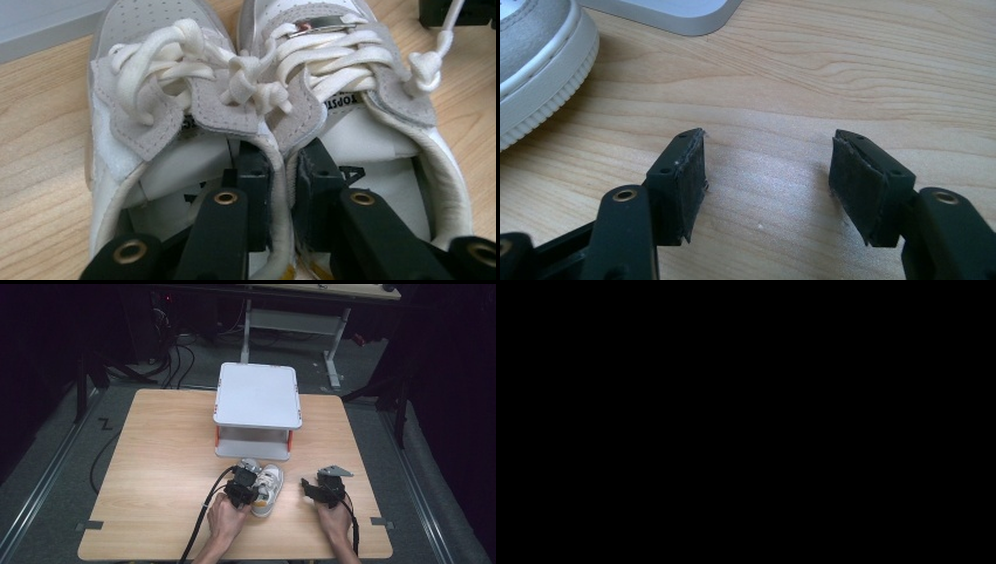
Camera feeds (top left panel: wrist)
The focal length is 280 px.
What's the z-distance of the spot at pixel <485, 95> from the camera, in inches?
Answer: That's 6.9 inches.
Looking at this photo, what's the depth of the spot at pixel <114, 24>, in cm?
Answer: Its depth is about 11.2 centimetres.
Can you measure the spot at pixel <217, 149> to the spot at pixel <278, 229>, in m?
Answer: ~0.032 metres
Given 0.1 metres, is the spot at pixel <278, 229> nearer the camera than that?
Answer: yes
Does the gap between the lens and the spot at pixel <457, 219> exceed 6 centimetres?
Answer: yes
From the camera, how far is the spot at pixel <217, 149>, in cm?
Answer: Approximately 9.2 centimetres.
